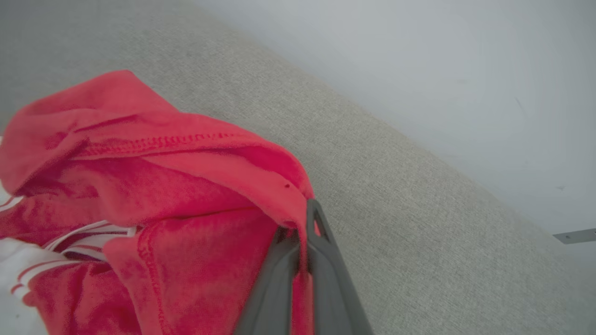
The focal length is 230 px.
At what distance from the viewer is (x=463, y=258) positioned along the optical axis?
22.0 cm

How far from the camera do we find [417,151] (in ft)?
0.898

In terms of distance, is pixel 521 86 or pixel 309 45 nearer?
pixel 521 86

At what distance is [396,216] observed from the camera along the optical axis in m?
0.227

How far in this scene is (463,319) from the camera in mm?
195

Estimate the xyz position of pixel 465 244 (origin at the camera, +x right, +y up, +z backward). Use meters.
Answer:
(0.170, -0.078, -0.228)

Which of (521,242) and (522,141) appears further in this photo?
(522,141)

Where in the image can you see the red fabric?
(163, 185)

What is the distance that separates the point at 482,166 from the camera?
0.395 m

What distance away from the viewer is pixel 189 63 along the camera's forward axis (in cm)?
27.3

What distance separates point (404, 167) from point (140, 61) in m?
0.329

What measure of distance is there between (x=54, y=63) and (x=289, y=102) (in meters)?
0.274

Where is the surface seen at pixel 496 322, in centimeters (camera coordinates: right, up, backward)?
(18.2, -14.2, -19.9)

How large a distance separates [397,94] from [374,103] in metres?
0.047

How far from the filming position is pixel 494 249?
23.2 centimetres

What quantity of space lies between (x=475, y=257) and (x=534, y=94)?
220 mm

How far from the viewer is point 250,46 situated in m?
0.306

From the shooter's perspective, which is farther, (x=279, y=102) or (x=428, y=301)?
(x=279, y=102)
